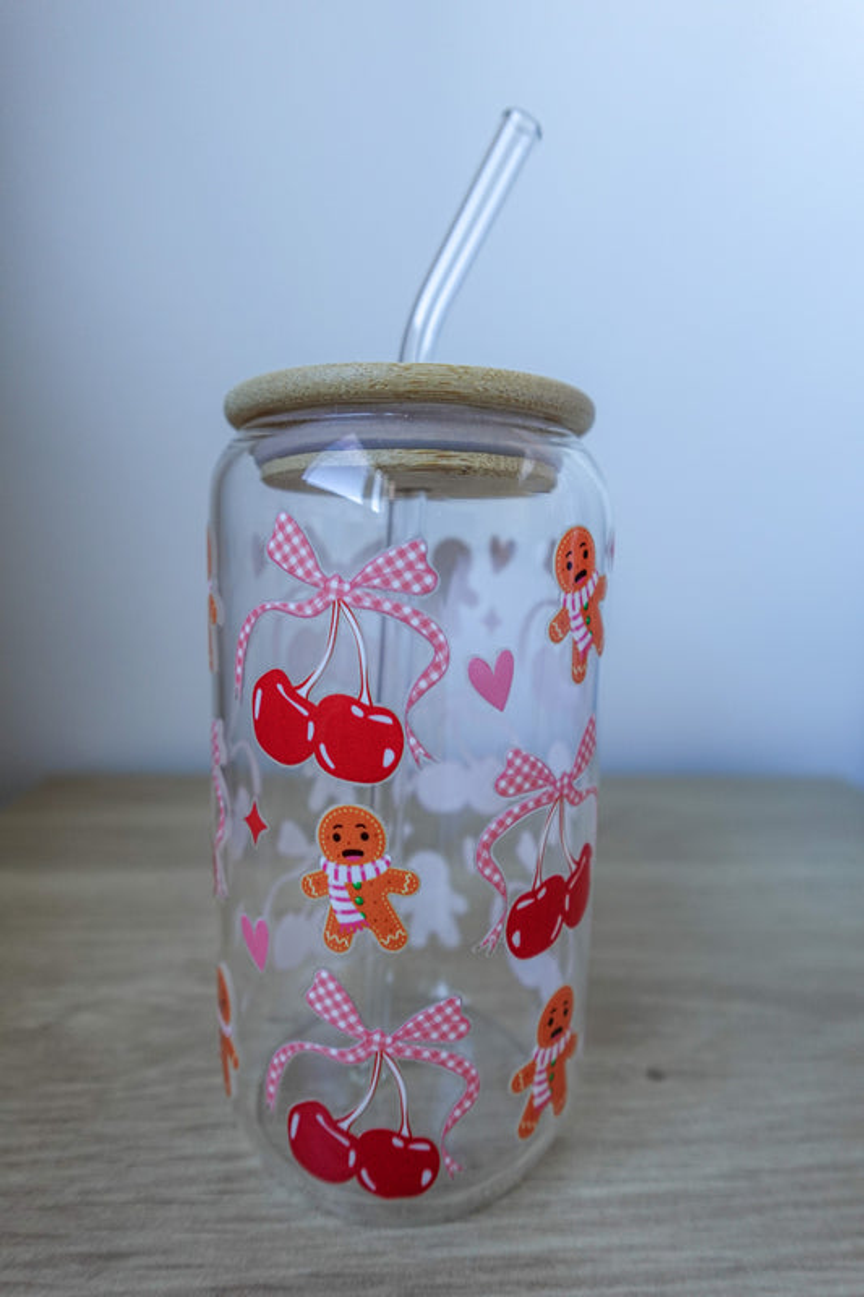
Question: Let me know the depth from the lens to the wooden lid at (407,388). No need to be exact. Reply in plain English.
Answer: The picture puts the wooden lid at (407,388) at a depth of 0.17 meters.

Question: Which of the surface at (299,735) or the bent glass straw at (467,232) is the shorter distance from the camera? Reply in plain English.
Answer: Between the surface at (299,735) and the bent glass straw at (467,232), the one that comes first in depth is the surface at (299,735).

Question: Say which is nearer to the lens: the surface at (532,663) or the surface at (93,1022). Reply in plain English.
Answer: Looking at the surface at (532,663) and the surface at (93,1022), what sits nearer the lens is the surface at (532,663).

